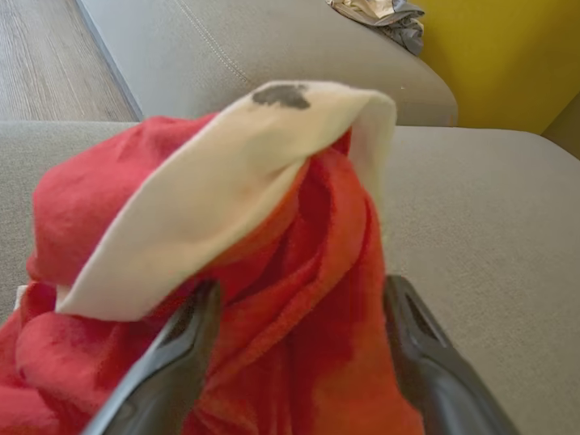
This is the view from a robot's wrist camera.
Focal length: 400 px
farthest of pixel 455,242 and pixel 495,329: pixel 455,242
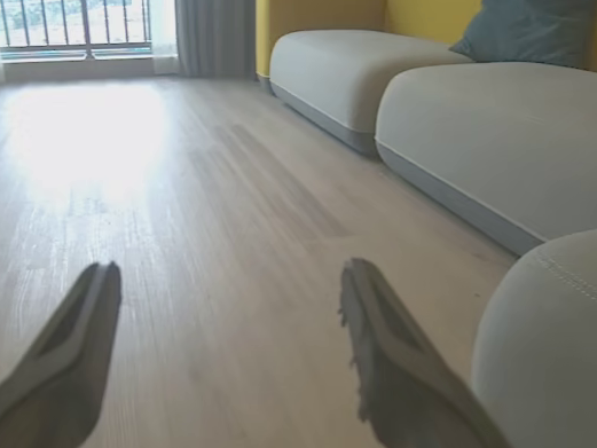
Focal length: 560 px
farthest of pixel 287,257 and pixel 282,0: pixel 282,0
